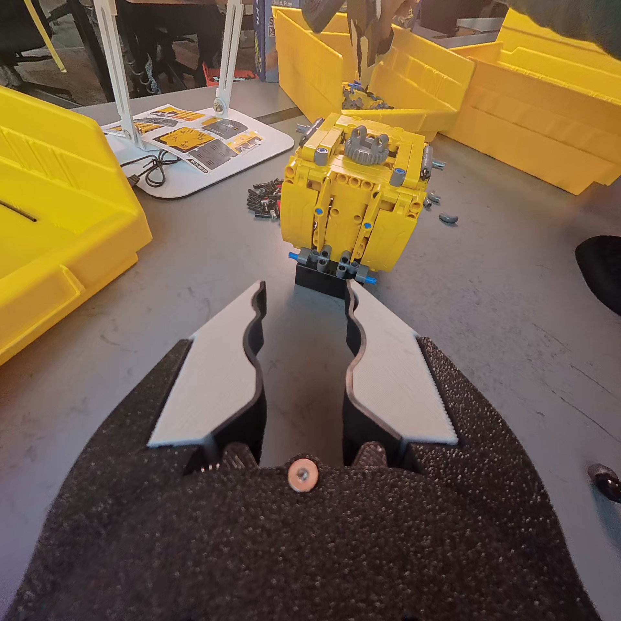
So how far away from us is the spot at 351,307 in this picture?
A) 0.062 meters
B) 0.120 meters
B
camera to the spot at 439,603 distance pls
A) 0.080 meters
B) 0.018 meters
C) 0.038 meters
C
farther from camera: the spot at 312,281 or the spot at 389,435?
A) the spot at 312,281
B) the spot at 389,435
A
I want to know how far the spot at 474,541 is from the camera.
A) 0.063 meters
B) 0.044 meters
B
